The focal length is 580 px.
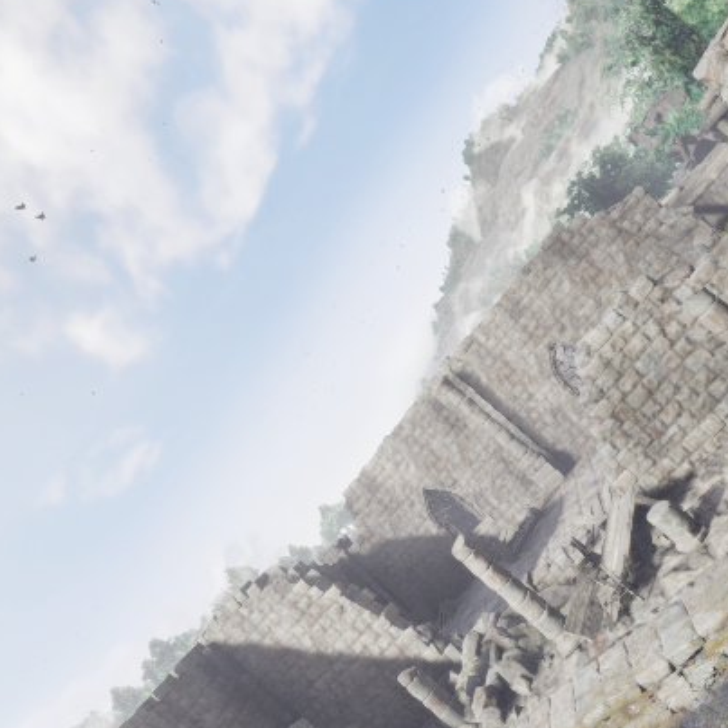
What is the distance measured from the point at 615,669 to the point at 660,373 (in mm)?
7094

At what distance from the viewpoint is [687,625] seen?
844cm

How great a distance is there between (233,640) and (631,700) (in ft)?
43.2

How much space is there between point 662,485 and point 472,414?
10.8 meters

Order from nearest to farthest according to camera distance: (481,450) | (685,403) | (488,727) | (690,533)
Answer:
(690,533)
(488,727)
(685,403)
(481,450)

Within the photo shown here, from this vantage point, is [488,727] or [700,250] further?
[700,250]

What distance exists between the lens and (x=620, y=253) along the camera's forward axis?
22332 mm

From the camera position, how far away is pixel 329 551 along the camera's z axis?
1061 inches

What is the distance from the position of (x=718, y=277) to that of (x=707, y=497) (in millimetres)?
4973

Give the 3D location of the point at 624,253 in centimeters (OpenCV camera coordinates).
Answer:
(999, -404, 2229)

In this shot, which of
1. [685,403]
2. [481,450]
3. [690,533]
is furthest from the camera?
[481,450]

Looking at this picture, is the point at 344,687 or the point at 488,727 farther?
the point at 344,687

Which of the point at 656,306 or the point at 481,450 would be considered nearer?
the point at 656,306

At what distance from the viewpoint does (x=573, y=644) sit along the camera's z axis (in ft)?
38.2

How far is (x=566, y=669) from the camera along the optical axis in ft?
36.9

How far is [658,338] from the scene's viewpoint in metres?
13.4

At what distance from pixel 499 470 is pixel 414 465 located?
3.75 m

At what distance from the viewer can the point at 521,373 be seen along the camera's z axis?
23.8 m

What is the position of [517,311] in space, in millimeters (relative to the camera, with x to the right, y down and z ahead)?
(6290, -1960, 23600)

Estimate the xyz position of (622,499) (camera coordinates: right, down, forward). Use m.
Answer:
(6.05, 3.21, 12.87)

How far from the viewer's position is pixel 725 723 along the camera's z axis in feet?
23.0

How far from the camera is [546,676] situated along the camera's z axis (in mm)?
11795

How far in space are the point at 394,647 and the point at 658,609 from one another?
8968 millimetres
